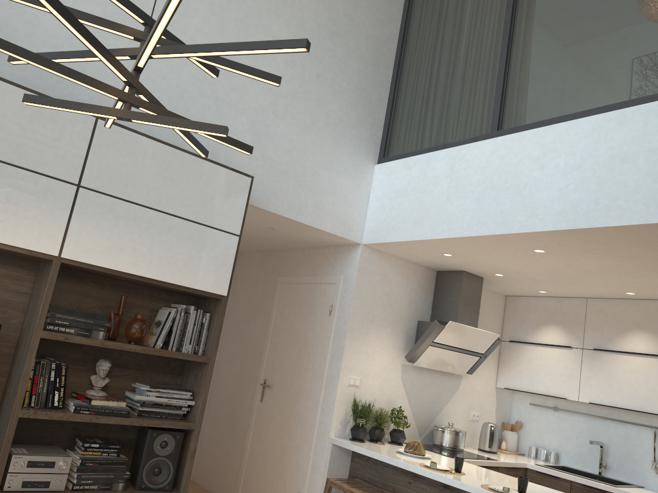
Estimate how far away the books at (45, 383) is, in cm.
302.7
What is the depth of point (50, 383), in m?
3.021
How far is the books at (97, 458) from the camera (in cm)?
318.8
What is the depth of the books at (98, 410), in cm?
317.0
